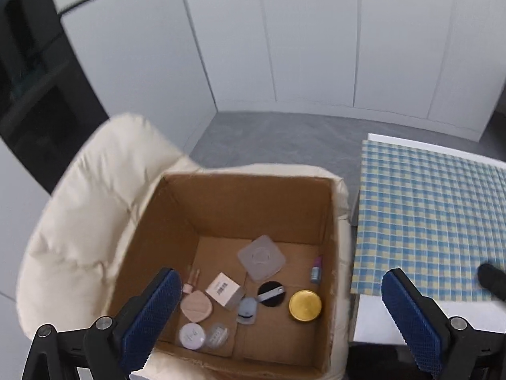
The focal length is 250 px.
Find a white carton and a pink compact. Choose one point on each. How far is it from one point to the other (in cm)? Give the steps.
White carton: at (224, 289), depth ~ 43.4 cm
Pink compact: at (196, 305), depth ~ 44.8 cm
Difference in the image plane ~ 8.0 cm
Depth difference = 44.8 - 43.4 = 1.4 cm
Distance = sqrt(difference in the image plane**2 + depth difference**2) = sqrt(8.0**2 + 1.4**2) = 8.1 cm
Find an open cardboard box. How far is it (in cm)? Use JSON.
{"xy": [241, 202], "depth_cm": 43.5}
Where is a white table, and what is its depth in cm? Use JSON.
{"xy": [377, 321], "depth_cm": 38.6}
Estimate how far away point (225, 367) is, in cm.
23.2
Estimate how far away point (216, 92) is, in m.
1.475
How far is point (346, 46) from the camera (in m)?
1.045
